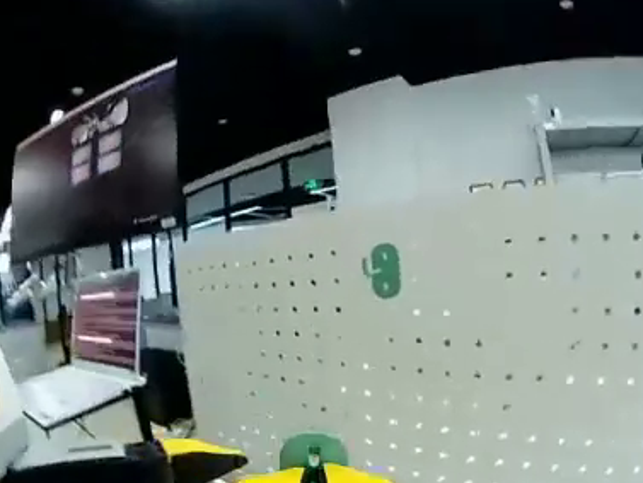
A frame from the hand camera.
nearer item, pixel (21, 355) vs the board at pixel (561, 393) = board at pixel (561, 393)
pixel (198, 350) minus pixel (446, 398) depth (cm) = 18.9
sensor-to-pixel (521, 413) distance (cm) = 22.7
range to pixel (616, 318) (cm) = 19.1
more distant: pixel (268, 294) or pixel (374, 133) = pixel (374, 133)
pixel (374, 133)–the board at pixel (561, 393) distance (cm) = 290.9
